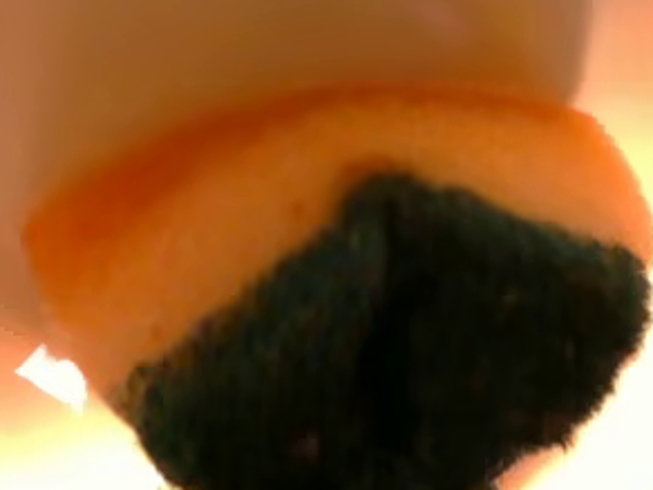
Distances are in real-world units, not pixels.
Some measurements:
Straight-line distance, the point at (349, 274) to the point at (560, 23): 4.0cm.
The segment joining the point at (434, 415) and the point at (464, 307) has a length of 1.1cm.
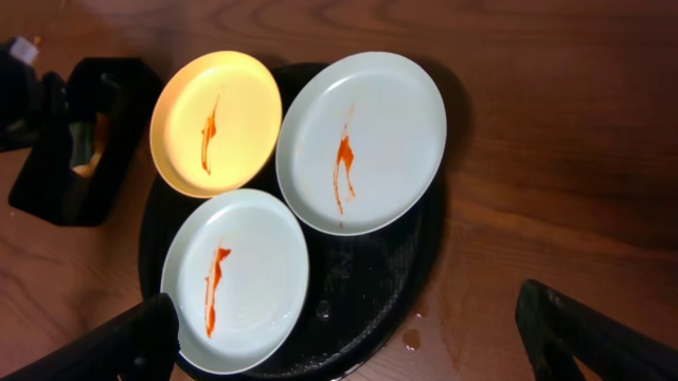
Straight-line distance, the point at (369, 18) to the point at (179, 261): 36.7cm.
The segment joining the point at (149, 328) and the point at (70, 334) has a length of 50.5cm.
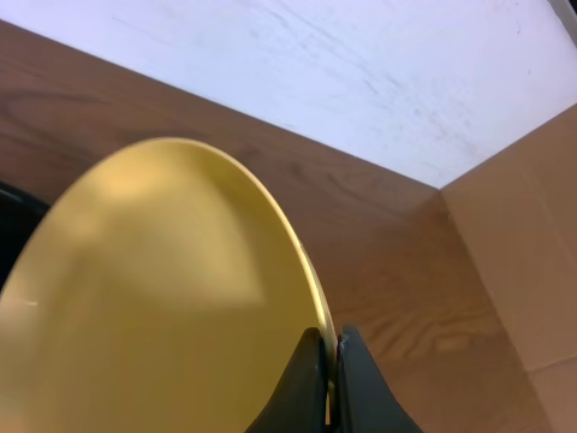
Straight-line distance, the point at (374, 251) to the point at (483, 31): 34.7cm.
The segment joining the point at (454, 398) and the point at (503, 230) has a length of 39.6cm.
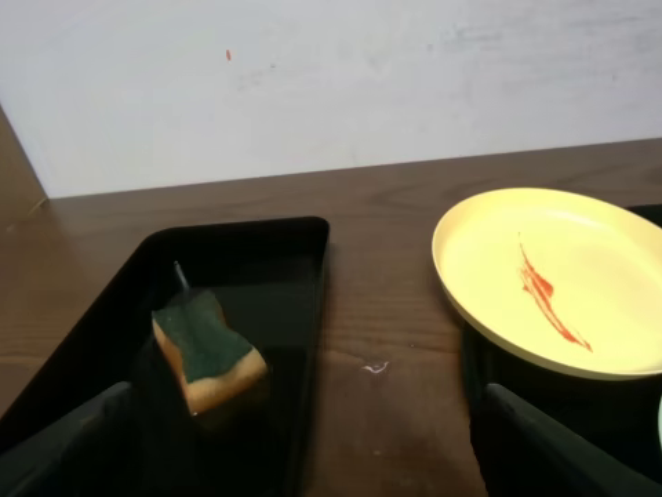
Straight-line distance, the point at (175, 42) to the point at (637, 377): 57.1cm.
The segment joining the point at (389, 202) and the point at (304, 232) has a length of 13.9cm.
